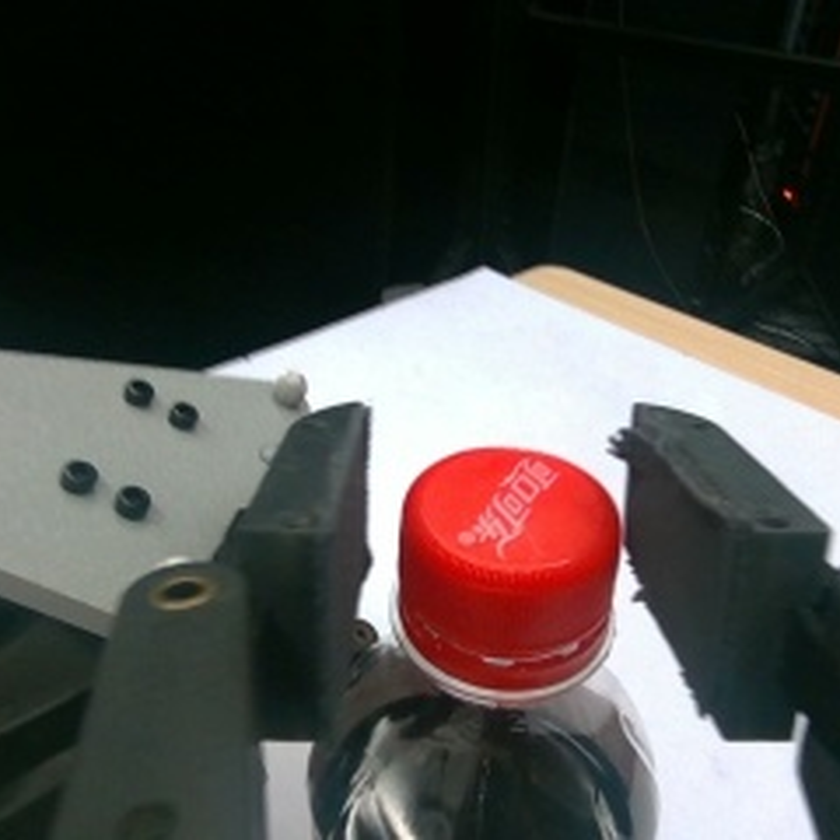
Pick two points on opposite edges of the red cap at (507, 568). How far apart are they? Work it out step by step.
Actual size: about 3.4 cm
Opposite edges: (501, 699), (514, 451)
Size in pixels = sqrt((514 - 501)^2 + (699 - 451)^2) = 248 px
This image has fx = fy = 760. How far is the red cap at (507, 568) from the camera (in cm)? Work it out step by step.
Distance from the camera = focal length * actual size / size in pixels = 760 * 3.4 / 248 = 10.4 cm
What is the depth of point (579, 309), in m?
0.60
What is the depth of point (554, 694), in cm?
10.1
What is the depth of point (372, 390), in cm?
49.5
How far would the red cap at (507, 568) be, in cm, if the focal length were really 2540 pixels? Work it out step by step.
Distance from the camera = focal length * actual size / size in pixels = 2540 * 3.4 / 248 = 34.8 cm
